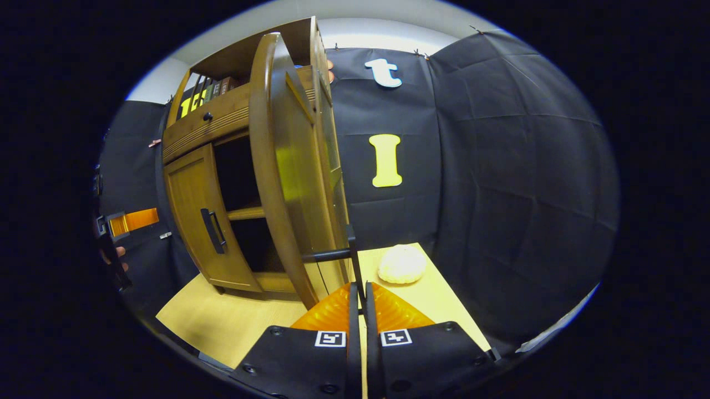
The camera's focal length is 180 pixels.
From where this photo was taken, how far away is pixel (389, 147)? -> 0.864m
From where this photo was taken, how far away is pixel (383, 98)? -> 0.795m
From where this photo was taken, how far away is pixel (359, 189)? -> 0.900m
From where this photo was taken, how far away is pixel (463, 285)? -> 0.775m
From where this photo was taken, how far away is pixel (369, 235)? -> 0.973m
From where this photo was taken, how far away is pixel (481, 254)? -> 0.680m
